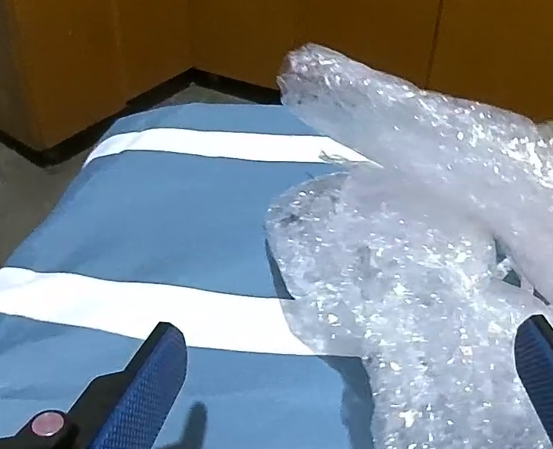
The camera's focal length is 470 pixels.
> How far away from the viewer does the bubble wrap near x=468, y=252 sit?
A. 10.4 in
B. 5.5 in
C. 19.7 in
B
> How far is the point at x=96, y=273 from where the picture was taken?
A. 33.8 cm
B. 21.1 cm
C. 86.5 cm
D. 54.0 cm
B
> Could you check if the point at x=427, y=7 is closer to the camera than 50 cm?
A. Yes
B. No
B
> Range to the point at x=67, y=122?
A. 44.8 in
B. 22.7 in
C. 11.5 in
A
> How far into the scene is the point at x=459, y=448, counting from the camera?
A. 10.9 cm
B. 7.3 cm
A
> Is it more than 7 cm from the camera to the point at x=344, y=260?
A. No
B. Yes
B
